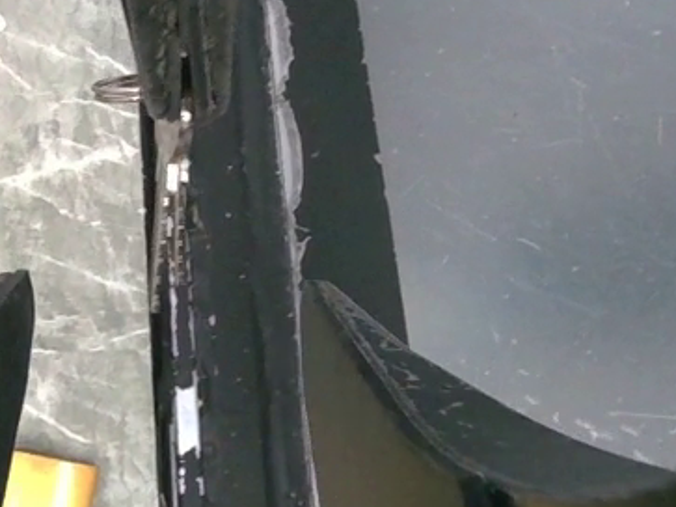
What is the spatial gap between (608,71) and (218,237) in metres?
0.261

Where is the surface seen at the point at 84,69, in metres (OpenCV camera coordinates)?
(-0.130, -0.094, 0.395)

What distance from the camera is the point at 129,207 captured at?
1.266 ft

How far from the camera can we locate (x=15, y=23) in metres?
0.389

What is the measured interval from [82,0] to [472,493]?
0.401m

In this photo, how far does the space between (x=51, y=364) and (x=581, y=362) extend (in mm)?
269

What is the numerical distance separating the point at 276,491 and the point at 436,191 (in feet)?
0.576

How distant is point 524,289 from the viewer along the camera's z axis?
1.457 feet

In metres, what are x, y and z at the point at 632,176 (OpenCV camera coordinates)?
(0.163, -0.045, 0.487)

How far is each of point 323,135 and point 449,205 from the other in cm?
7.7

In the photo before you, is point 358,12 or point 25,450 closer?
point 25,450

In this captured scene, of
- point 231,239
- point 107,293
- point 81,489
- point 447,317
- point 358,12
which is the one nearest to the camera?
point 81,489

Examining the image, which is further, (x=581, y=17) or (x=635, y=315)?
(x=581, y=17)

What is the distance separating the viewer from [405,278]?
42.2 cm

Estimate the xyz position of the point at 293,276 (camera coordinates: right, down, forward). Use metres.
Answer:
(-0.023, 0.011, 0.402)

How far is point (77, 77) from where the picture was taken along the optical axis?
1.290 feet

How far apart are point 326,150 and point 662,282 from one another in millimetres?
199

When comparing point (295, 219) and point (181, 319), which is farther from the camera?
point (295, 219)

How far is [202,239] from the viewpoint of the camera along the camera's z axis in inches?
15.49

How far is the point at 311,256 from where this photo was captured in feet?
1.336

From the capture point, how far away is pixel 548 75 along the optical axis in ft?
1.593

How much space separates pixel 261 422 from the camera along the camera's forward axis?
38.2 centimetres

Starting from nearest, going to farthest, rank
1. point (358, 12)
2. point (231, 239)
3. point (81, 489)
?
point (81, 489) < point (231, 239) < point (358, 12)
